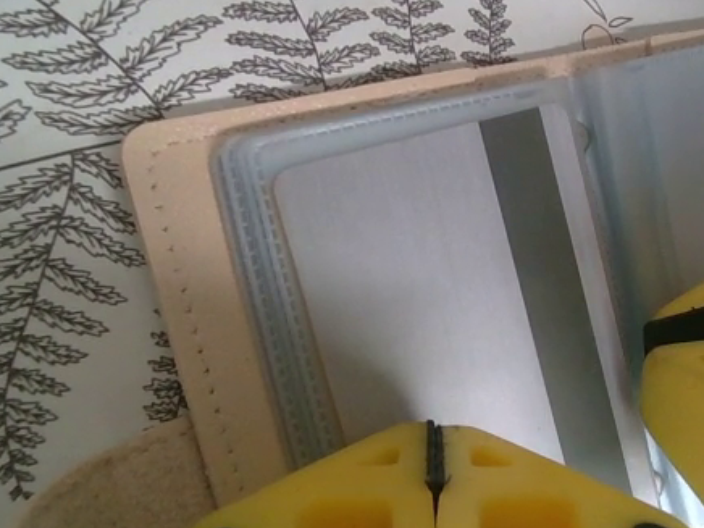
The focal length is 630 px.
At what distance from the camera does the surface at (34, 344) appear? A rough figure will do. About 0.09 metres
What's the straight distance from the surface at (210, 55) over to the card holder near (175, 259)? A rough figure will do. About 0.03 metres
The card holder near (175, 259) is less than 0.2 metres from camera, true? Yes
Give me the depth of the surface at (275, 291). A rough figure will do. About 0.09 metres
